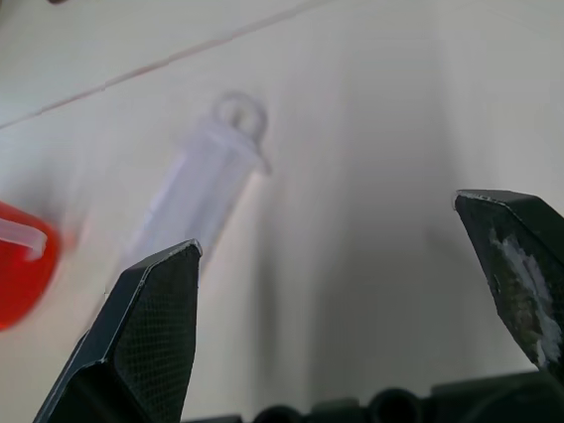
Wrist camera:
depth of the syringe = 20.4 centimetres
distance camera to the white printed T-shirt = can't see any white printed T-shirt
